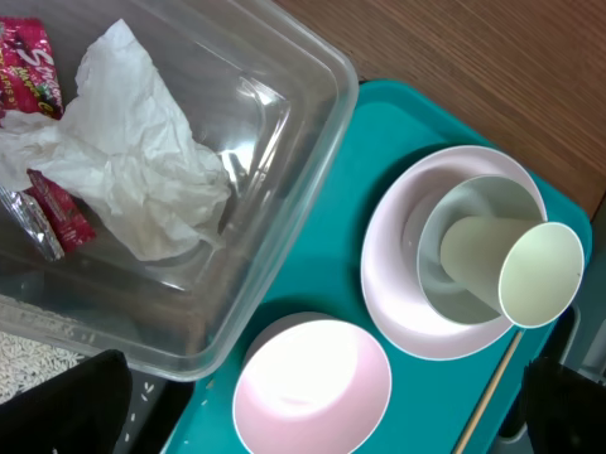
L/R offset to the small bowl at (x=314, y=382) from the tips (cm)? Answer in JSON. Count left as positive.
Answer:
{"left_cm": 1.1}
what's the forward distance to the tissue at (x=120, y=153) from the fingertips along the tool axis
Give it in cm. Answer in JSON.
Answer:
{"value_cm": 16.4}
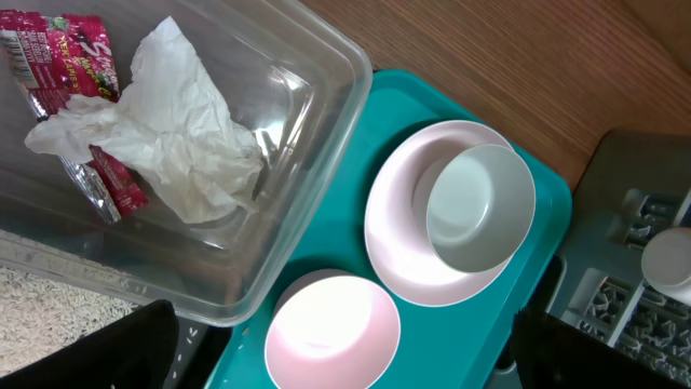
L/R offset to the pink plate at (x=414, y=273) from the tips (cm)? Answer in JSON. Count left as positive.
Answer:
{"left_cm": -6.9}
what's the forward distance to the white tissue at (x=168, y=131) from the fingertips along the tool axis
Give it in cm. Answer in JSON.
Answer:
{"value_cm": 16.5}
